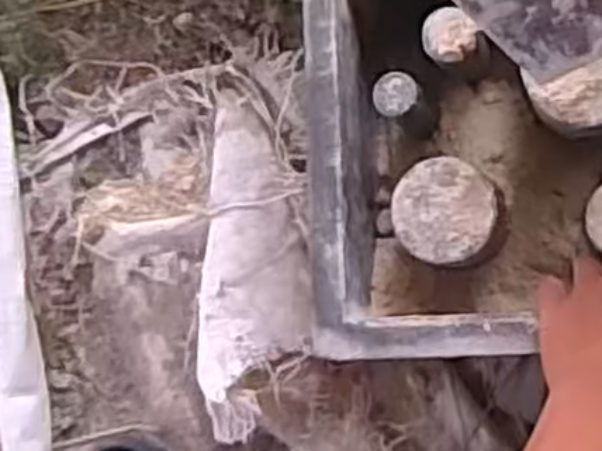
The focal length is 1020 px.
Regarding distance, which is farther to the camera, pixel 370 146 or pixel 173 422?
pixel 173 422

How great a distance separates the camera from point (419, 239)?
559 millimetres

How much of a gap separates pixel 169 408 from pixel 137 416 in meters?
0.030

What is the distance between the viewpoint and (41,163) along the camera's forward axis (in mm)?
767

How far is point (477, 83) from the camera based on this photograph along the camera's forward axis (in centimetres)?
62.5

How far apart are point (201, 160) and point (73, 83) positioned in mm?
112

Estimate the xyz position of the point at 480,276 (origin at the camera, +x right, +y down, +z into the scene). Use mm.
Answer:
(109, 31, 614)

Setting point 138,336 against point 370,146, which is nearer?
point 370,146

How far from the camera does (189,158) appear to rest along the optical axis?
29.29 inches

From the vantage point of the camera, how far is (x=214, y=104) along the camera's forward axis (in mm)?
723

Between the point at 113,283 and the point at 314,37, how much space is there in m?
0.269

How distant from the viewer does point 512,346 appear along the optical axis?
0.540 m

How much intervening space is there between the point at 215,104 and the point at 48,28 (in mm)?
152

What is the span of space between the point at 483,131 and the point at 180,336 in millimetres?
267

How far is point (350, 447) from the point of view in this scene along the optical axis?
0.685 metres

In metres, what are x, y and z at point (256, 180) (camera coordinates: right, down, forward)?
(-0.029, -0.030, 0.693)

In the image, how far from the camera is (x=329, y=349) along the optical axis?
56.9 cm

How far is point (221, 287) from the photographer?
67.9 centimetres

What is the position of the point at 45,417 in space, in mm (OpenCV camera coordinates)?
(-176, 134, 746)

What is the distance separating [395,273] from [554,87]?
15.7cm

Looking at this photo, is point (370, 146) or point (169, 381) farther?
point (169, 381)
